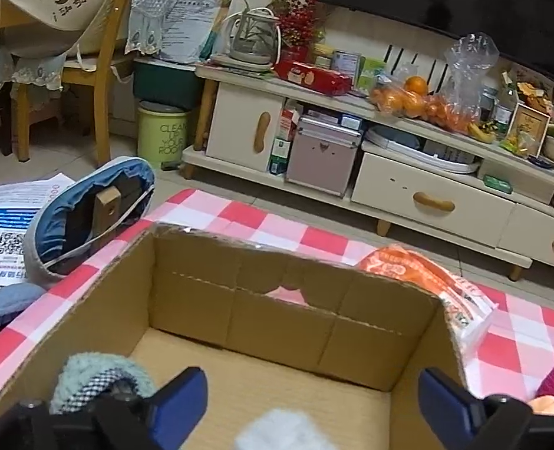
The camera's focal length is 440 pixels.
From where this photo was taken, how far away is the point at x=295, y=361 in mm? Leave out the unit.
321
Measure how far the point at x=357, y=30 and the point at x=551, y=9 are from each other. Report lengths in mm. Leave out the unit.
722
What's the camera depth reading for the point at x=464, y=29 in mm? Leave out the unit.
1328
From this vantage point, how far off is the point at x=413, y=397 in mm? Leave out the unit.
263
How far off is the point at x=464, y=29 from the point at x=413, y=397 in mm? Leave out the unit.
1445
